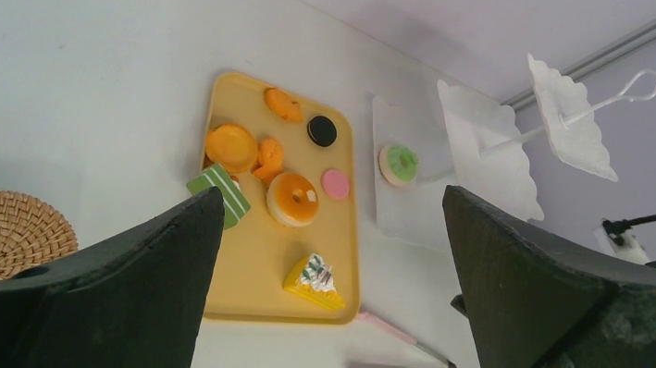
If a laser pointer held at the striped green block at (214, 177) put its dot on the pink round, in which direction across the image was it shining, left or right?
Right
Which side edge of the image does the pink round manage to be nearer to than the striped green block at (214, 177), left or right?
Right
